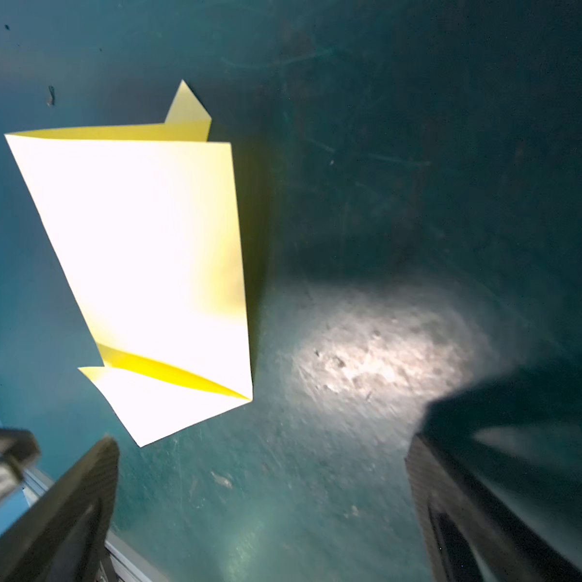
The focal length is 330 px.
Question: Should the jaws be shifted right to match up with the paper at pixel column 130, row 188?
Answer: no

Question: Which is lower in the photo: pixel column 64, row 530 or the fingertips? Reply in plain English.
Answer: Pixel column 64, row 530 is lower in the photo.

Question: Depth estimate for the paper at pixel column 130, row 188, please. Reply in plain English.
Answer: The camera is separated from the paper at pixel column 130, row 188 by 11.6 cm.

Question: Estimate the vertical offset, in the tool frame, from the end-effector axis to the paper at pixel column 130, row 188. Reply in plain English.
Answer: The TCP, moving up or down in the tool frame to center on the paper at pixel column 130, row 188, needs to go 6.0 cm up.

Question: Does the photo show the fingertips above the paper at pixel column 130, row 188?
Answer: No.

